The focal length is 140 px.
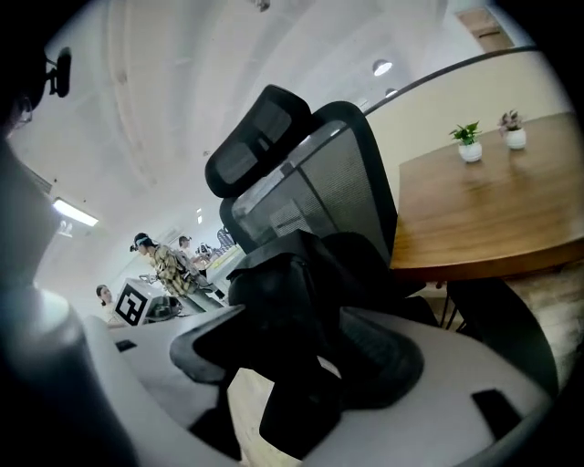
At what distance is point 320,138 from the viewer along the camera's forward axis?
0.288 metres

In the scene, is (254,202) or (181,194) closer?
(254,202)

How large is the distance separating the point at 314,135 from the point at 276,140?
3.95 inches

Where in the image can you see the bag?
(283, 293)

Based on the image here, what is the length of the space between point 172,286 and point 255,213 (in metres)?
1.167

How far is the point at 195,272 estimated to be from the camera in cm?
110.2

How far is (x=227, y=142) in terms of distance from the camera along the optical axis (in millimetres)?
357

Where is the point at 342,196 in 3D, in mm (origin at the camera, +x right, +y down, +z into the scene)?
(121, -92, 315)

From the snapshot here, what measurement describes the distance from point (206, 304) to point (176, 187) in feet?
11.595

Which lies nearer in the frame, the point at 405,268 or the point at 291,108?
the point at 405,268

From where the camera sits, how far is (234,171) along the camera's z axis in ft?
1.252

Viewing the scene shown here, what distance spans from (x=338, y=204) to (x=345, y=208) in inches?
0.79

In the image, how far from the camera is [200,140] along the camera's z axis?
251.5cm

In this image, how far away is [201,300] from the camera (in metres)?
1.068

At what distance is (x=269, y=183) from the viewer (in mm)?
390

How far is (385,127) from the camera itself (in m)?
0.425

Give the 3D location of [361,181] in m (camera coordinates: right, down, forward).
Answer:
(0.157, -0.119, 0.282)

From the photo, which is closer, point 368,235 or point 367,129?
point 367,129
